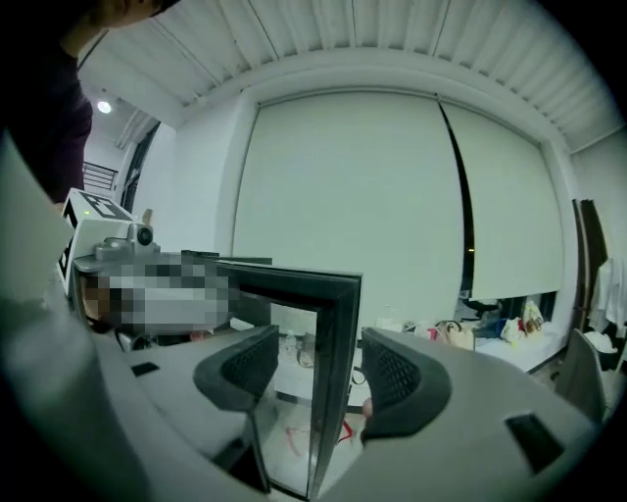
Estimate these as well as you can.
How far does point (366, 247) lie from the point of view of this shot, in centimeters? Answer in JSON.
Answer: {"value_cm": 93.1}
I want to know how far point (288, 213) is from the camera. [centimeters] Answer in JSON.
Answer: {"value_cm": 101.2}
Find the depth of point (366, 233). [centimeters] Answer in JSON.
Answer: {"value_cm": 93.0}
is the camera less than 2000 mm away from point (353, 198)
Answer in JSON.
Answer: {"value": true}
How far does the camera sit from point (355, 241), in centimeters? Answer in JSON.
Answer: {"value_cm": 94.3}
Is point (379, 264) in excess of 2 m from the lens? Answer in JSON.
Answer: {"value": false}
